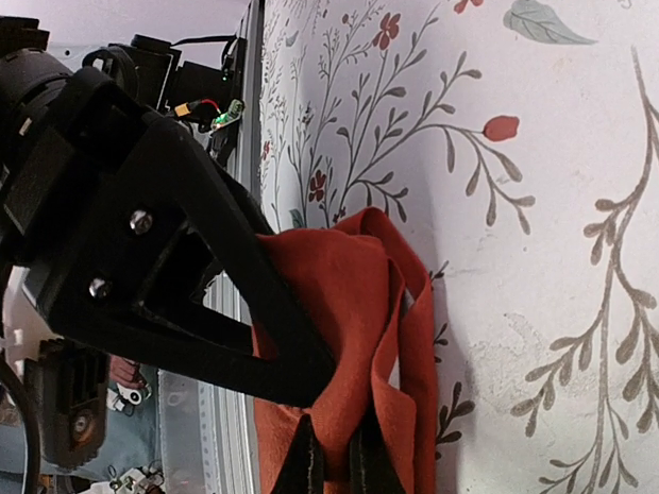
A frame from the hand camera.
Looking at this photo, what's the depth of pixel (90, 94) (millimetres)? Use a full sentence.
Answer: Pixel (90, 94) sits 70 millimetres from the camera.
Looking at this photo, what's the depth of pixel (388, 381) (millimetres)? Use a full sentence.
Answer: Pixel (388, 381) sits 87 millimetres from the camera.
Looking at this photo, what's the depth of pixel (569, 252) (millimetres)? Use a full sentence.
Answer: Pixel (569, 252) sits 64 millimetres from the camera.
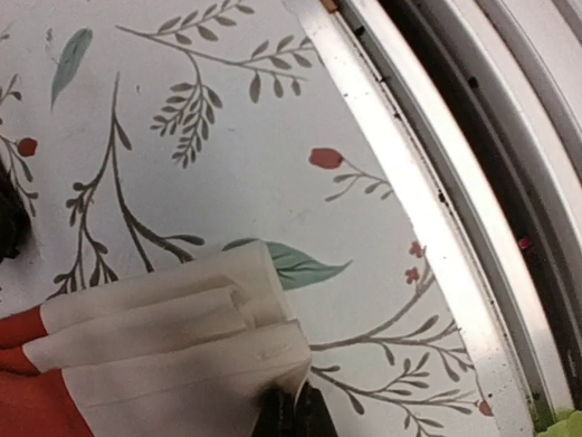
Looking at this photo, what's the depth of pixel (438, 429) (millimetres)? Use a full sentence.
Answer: Pixel (438, 429) sits 94 millimetres from the camera.
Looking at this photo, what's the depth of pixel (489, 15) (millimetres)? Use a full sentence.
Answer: Pixel (489, 15) sits 95 millimetres from the camera.
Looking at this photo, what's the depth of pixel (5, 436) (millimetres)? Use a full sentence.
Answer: Pixel (5, 436) sits 100 millimetres from the camera.
